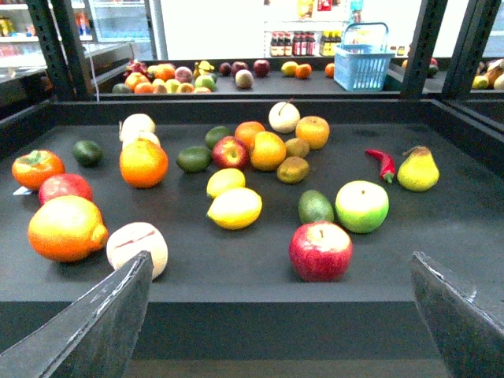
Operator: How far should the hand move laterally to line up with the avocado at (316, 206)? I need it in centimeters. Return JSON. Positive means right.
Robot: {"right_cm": 9.7}
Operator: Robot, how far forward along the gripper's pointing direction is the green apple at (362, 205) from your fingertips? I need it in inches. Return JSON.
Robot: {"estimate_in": 13.6}
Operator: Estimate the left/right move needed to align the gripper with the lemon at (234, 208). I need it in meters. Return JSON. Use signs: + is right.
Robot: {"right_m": -0.039}
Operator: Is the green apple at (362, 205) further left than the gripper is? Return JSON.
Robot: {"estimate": false}
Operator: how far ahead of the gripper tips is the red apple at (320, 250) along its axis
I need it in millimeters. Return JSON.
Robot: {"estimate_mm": 228}
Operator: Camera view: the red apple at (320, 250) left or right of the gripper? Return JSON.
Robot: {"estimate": "right"}
